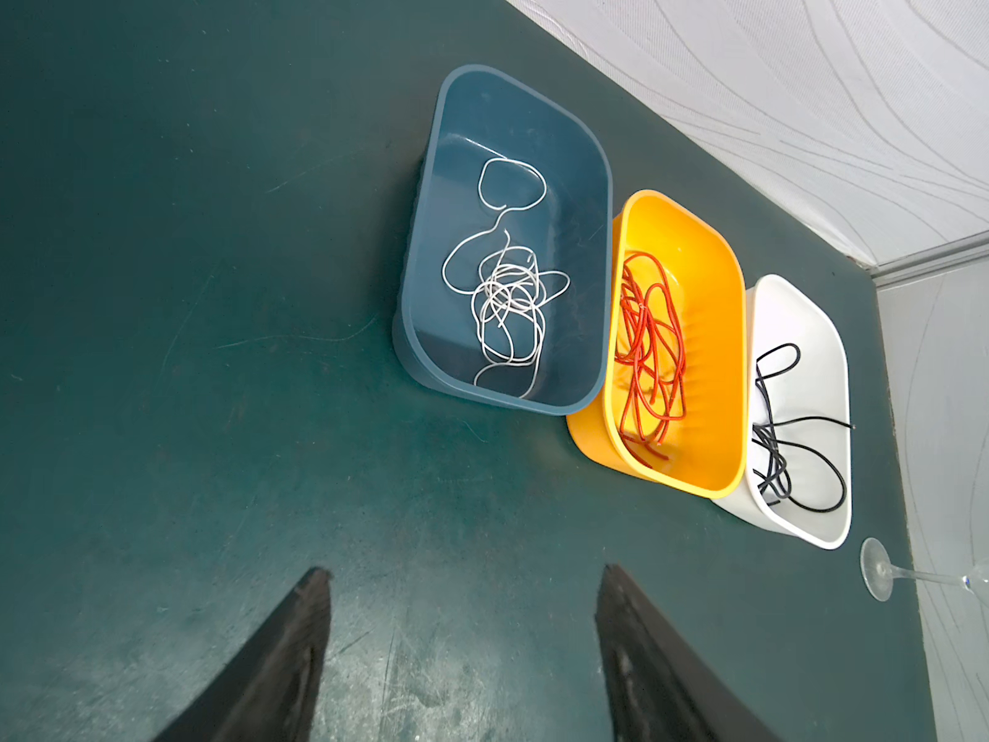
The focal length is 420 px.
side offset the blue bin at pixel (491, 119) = right by 2.4 cm
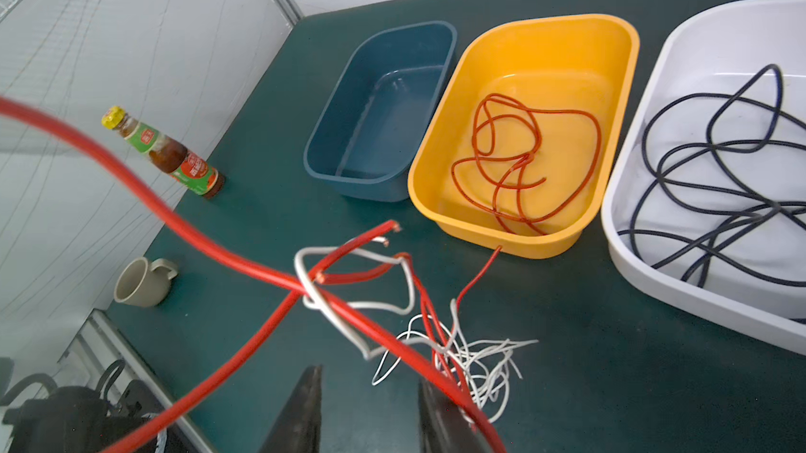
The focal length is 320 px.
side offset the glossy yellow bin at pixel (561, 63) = right by 23.4 cm
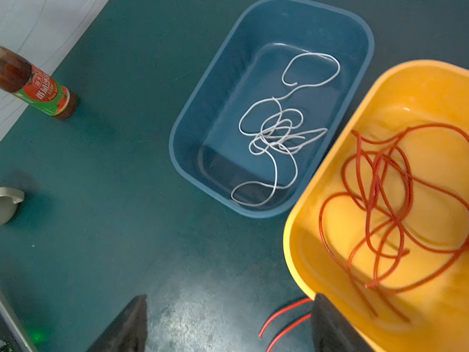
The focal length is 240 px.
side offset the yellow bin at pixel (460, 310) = right by 21.0 cm
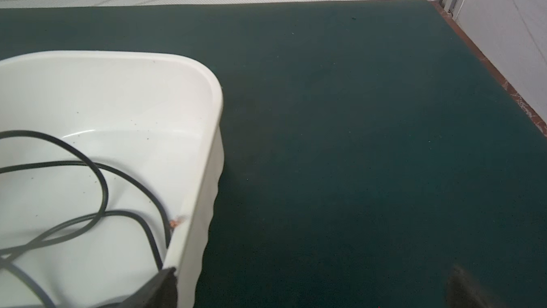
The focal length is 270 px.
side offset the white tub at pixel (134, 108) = left by 14.2 cm
